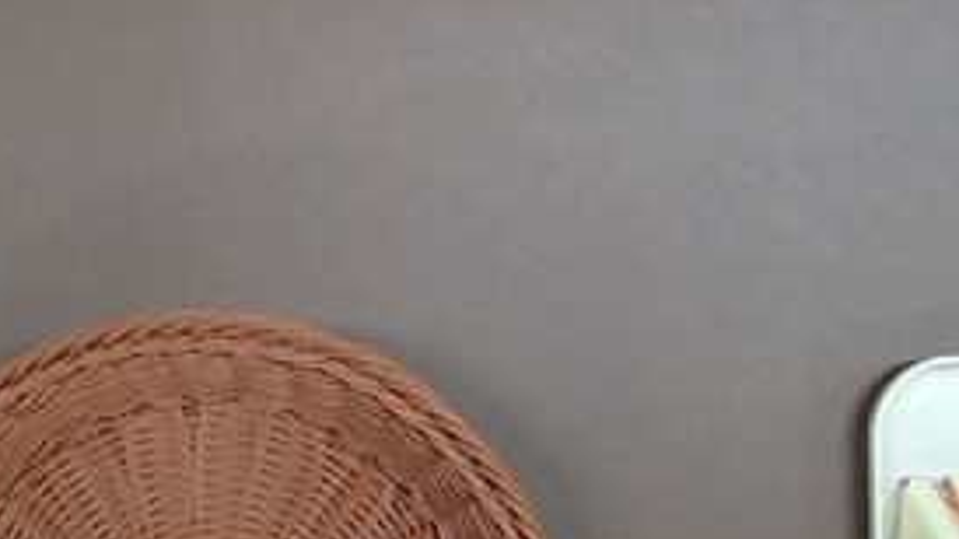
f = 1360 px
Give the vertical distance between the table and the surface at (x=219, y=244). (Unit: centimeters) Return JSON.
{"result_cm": 0.0}

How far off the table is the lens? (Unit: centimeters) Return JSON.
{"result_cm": 57.7}

